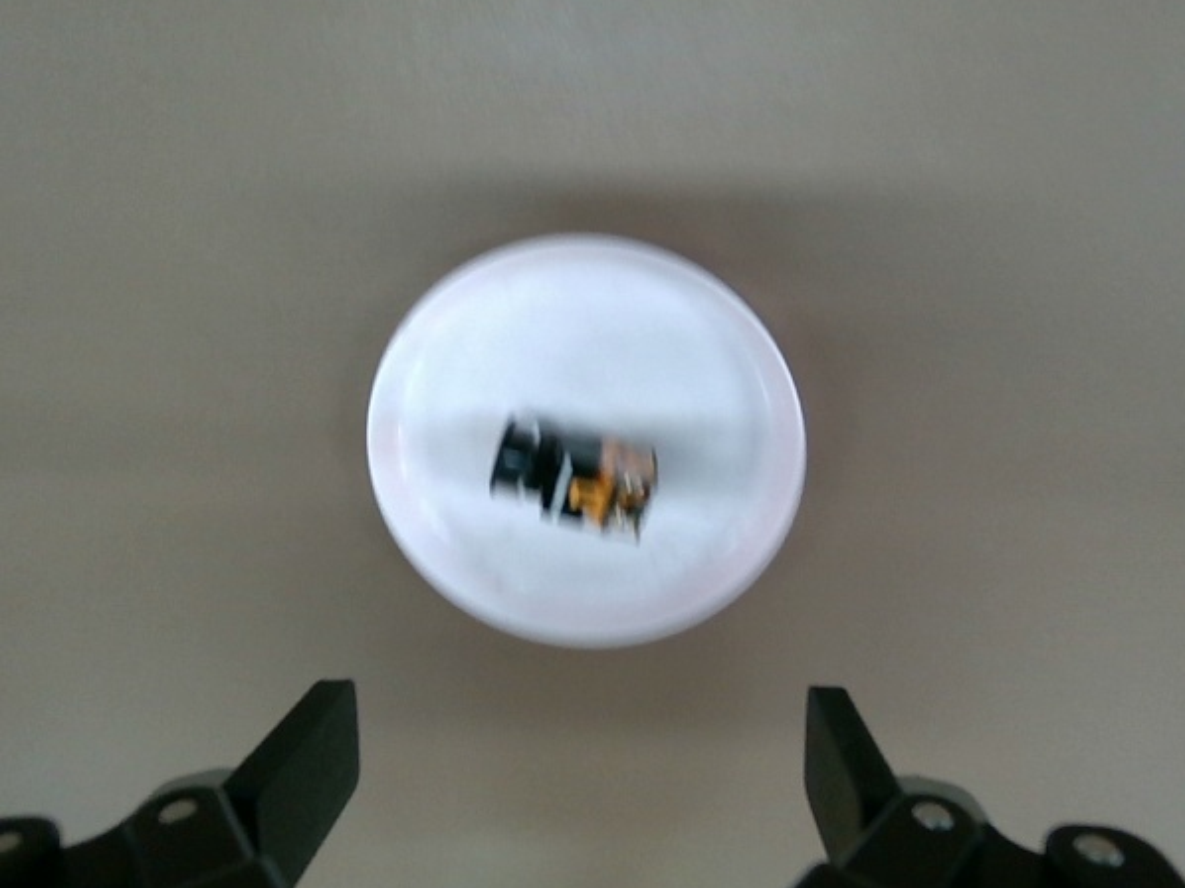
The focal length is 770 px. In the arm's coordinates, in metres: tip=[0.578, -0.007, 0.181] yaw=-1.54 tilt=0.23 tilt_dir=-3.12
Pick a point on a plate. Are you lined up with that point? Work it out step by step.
Plate: at (605, 337)
Spot straight below the gripper: (610, 418)
Error right in the image ≈ -0.001 m
Error up in the image ≈ 0.036 m
Image right, in the arm's axes = (cos(yaw), sin(yaw)) = (cos(-1.54), sin(-1.54)) = (0.031, -1.000)
Image up, in the arm's axes = (-sin(yaw), cos(yaw)) = (1.000, 0.031)
Move = error right × image right + error up × image up = -0.001 × (0.031, -1.000) + 0.036 × (1.000, 0.031) = (0.036, 0.002) m
New position = tip + move = (0.578, -0.007) + (0.036, 0.002) = (0.614, -0.005) m
Length of the move = √(0.036² + 0.002²) = 0.036 m
Lined up (within 0.02 m)? 0.036 ≥ 0.02, so no
